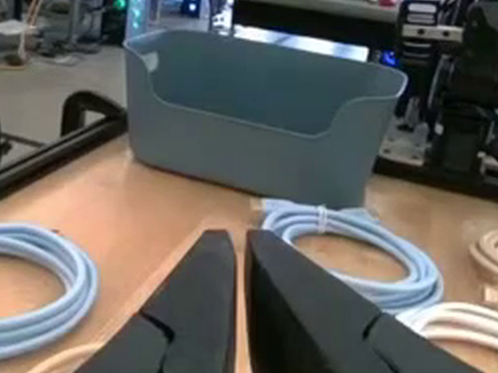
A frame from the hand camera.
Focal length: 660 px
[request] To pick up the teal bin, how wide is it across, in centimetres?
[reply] 24.0 centimeters.
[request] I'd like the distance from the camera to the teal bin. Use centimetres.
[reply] 61.5 centimeters.
